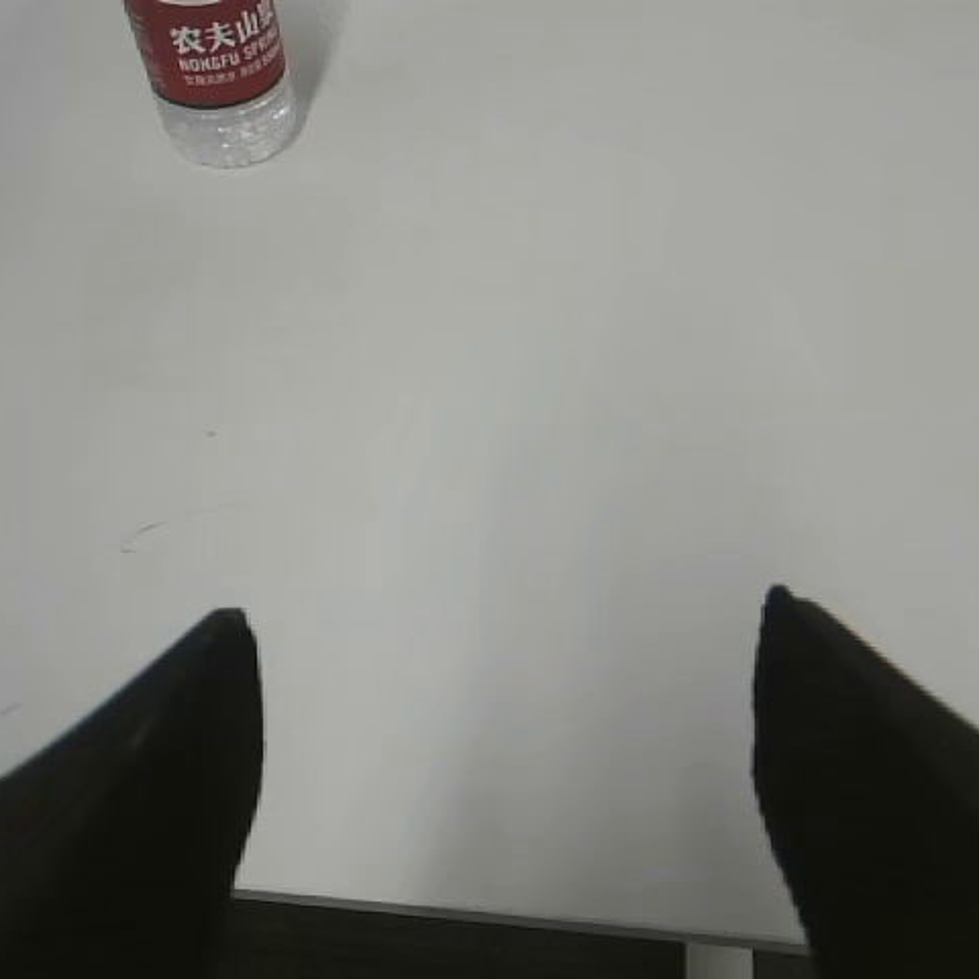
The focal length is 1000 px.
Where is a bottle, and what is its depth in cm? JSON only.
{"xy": [211, 52], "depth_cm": 44.1}
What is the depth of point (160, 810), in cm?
8.8
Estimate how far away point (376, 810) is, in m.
0.321
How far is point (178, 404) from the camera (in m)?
0.411
